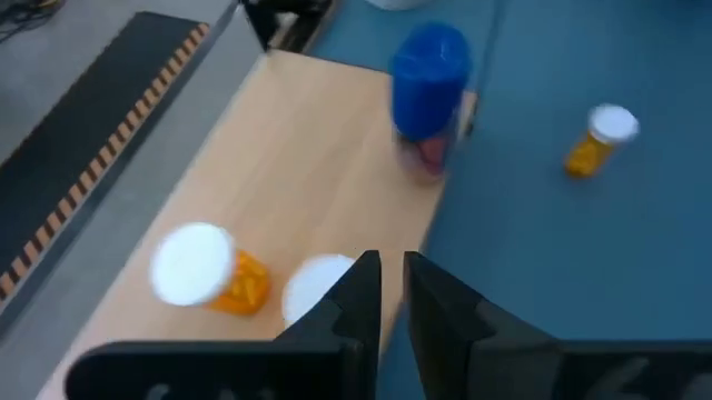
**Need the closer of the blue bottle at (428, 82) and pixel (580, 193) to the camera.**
the blue bottle at (428, 82)

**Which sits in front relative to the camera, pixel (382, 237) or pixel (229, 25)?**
pixel (382, 237)

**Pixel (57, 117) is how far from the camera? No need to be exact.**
~1556 mm

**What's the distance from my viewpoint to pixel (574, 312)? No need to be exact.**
~246 mm

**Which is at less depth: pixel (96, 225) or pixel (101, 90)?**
pixel (96, 225)

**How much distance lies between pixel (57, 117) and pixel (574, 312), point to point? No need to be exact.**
~2018 mm

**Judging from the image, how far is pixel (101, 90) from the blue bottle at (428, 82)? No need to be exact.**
~1893 mm

